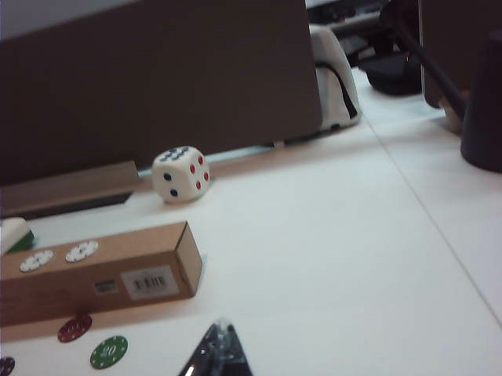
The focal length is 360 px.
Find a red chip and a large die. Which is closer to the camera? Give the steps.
Red chip: pixel (74, 329), depth: about 41.8 cm
Large die: pixel (180, 170), depth: about 62.6 cm
Compare the depths: 41.8 < 62.6
Closer: red chip
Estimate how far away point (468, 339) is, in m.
0.29
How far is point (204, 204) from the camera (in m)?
0.64
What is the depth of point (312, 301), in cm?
37.1
